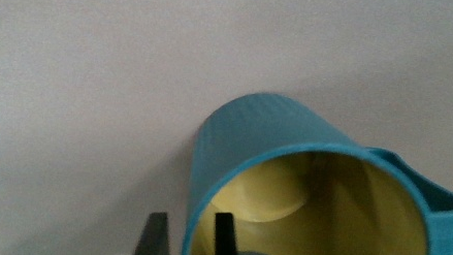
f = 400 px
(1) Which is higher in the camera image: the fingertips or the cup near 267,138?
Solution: the cup near 267,138
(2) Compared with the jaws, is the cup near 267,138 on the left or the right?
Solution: right
